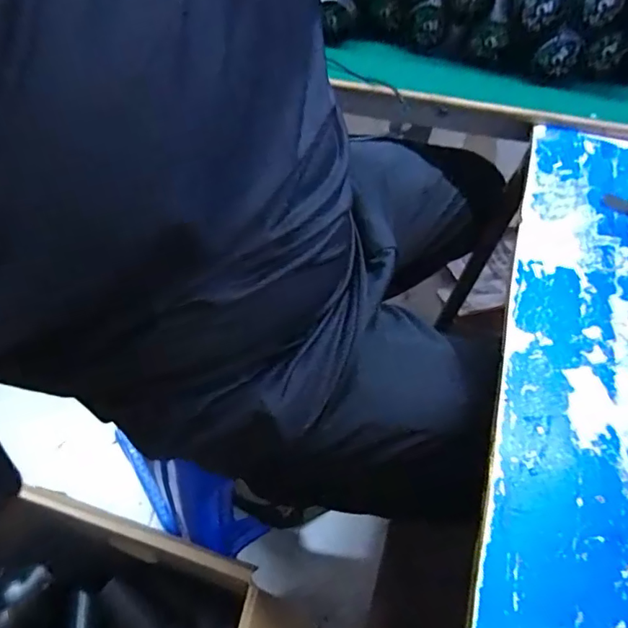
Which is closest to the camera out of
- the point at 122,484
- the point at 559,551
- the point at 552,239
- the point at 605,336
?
the point at 559,551

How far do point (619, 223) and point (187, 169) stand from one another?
1.525 ft

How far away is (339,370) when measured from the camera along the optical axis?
0.423 metres

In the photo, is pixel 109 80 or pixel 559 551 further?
pixel 559 551

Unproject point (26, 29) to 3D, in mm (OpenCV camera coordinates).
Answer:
(-96, -95, 162)

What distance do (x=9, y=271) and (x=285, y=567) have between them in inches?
36.35

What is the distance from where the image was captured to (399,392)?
0.463 metres

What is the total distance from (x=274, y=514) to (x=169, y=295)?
1.949ft

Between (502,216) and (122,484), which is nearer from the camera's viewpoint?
(502,216)

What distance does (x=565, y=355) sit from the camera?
44.3 centimetres

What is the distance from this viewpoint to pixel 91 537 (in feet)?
2.513

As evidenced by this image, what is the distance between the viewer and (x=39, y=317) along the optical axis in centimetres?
27.6

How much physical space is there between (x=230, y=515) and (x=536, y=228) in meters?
0.602

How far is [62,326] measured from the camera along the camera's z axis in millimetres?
299

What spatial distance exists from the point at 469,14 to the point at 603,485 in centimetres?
53.1

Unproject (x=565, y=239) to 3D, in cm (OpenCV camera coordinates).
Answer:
(23.7, -7.0, 52.2)

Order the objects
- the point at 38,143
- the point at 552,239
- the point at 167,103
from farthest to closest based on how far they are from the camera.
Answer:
the point at 552,239, the point at 167,103, the point at 38,143

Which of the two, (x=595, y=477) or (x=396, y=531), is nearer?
(x=595, y=477)

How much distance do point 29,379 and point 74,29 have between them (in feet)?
0.895

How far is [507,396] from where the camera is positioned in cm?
41.4

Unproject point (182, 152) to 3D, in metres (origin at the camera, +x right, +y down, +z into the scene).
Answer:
(-0.063, -0.076, 0.236)

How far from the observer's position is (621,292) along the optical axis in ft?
1.590

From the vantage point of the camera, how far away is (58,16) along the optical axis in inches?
6.63
